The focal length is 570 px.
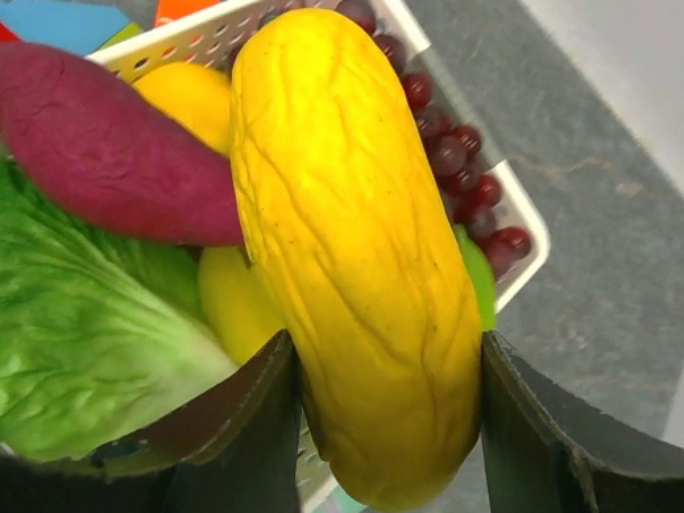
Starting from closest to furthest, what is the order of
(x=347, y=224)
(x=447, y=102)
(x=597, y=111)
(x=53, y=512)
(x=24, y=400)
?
(x=53, y=512), (x=347, y=224), (x=24, y=400), (x=447, y=102), (x=597, y=111)

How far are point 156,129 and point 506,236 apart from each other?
0.20 metres

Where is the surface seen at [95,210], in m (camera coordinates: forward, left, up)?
(0.203, 0.083, 0.015)

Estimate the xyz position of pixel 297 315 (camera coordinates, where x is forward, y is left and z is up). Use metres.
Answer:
(0.121, 0.009, -0.013)

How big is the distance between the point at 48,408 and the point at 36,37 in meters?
0.19

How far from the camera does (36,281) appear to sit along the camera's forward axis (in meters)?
0.20

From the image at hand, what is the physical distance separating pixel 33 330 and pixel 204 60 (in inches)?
6.37

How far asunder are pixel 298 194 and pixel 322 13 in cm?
4.8

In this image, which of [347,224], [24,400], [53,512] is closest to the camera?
[53,512]

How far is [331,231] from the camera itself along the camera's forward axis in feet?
0.38

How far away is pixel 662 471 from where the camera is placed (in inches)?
2.23

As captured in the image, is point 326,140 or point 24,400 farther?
point 24,400

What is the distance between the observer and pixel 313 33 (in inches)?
5.08

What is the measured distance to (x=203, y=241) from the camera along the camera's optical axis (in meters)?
0.21

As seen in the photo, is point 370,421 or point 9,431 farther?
point 9,431

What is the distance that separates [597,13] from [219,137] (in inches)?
16.45

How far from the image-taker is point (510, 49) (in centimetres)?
48.8

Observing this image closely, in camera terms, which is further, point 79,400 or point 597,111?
point 597,111

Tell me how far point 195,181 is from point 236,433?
13.6 cm

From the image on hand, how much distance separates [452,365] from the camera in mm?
121

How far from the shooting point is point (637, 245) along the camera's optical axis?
510 mm

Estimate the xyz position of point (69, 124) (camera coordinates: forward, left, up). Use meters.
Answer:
(0.197, 0.089, 0.043)

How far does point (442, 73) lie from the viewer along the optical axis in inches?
13.19
